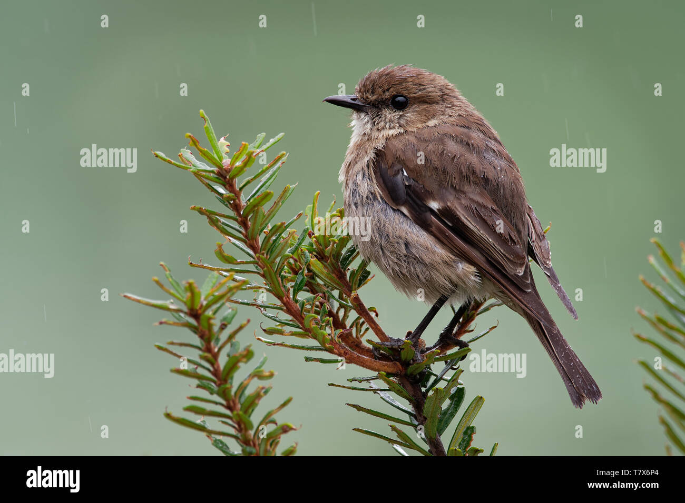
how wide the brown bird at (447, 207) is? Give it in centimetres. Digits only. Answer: 6.1
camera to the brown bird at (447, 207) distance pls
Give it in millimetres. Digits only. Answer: 326
